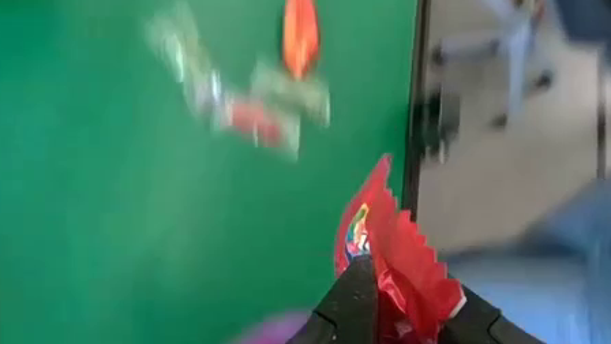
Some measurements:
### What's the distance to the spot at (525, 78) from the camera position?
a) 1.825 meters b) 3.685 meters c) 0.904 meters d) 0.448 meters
a

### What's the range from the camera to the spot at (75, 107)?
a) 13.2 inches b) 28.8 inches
a

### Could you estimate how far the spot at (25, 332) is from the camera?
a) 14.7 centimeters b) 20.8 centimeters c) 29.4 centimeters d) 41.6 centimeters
c

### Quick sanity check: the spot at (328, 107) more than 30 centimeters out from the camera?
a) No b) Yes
b

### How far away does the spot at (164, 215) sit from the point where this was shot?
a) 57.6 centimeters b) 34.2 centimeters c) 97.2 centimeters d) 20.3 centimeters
b

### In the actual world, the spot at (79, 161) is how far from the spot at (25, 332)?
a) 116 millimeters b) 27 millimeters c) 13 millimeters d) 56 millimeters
a

